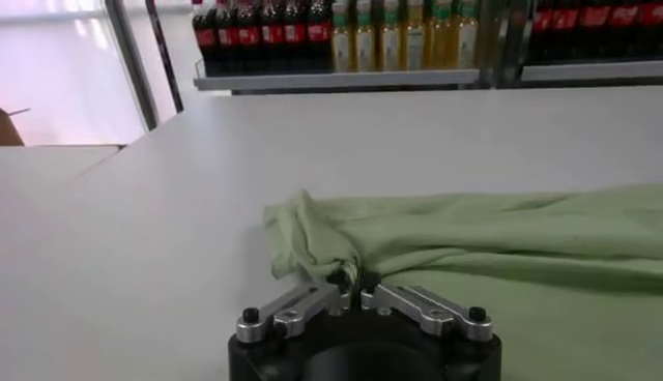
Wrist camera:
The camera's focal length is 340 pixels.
Tell which is farther away: the spot at (x=544, y=168) or the spot at (x=480, y=228).
Answer:
the spot at (x=544, y=168)
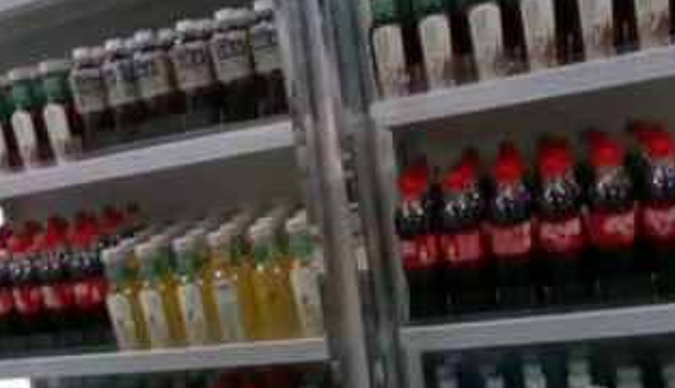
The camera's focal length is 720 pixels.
Tell which is farther away: the spot at (x=430, y=305) or the spot at (x=44, y=24).
Answer:
the spot at (x=44, y=24)
